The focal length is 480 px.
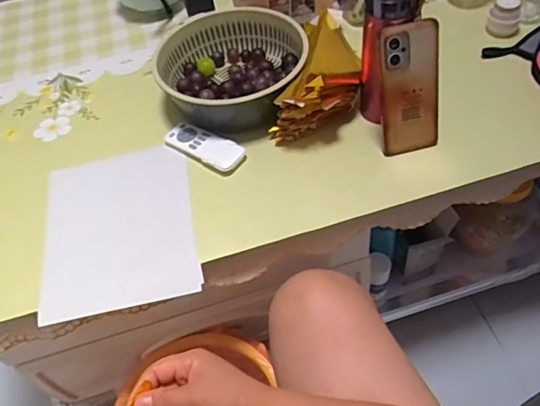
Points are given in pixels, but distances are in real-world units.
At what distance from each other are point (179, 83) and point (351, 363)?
0.50 meters

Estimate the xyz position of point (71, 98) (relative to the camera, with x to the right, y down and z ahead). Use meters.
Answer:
(-0.331, -0.174, 0.831)

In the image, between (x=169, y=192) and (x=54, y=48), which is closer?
(x=169, y=192)

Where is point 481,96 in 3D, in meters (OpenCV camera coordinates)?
(0.370, -0.186, 0.833)

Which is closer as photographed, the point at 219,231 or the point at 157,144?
the point at 219,231

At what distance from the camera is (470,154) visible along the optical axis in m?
0.94

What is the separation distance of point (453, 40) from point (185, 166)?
0.55 meters

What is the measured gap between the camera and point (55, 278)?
606 mm

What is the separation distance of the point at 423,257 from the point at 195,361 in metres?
0.51

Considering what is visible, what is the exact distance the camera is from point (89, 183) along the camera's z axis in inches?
27.65

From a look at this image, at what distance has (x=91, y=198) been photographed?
683 millimetres

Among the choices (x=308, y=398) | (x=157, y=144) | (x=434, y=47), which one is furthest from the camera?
(x=157, y=144)

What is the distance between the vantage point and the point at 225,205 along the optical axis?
642 millimetres

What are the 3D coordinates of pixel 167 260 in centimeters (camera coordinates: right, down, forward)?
(-12.7, 7.1, 60.3)

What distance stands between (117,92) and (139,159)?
6.61 inches

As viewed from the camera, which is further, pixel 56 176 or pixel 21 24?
pixel 21 24

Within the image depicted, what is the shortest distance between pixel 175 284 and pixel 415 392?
11.65 inches

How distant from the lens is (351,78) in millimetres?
669

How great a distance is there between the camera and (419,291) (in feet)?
3.11

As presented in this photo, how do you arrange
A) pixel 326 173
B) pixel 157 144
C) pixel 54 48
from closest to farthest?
pixel 326 173
pixel 157 144
pixel 54 48

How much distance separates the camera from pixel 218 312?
872mm

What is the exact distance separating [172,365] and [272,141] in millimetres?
351

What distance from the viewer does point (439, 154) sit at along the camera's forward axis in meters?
0.63
